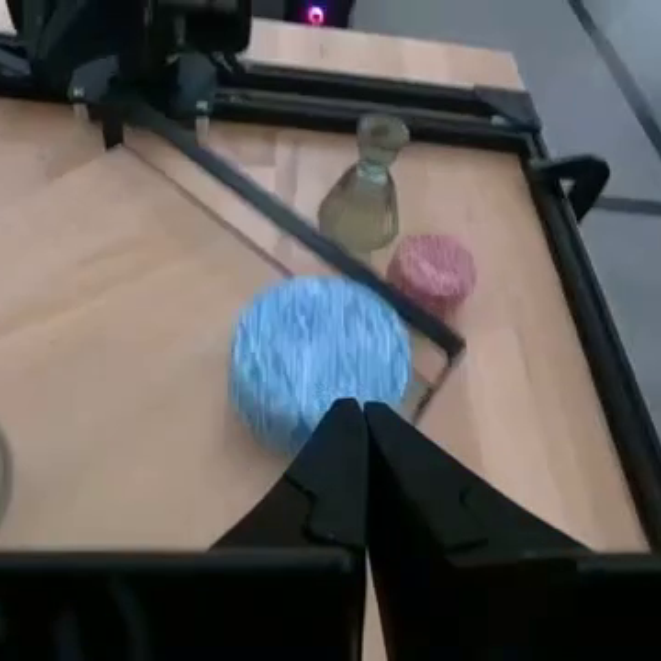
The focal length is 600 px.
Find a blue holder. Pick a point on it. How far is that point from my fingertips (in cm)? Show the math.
Where the fingertips would meet: at (367, 433), depth ≈ 10.9 cm
Blue holder: at (320, 360), depth ≈ 19.9 cm
Ahead = object depth − fingertip depth = 19.9 − 10.9 = 9.0 cm
Right of the fingertips ≈ -0.7 cm
Down from the fingertips ≈ -0.9 cm
Straight-line distance = √(ahead² + right² + down²) = √(9.0² + (-0.7)² + (-0.9)²) = 9.1 cm
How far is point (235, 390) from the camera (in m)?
0.206
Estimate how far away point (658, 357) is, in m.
1.695
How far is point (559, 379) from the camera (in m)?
0.443
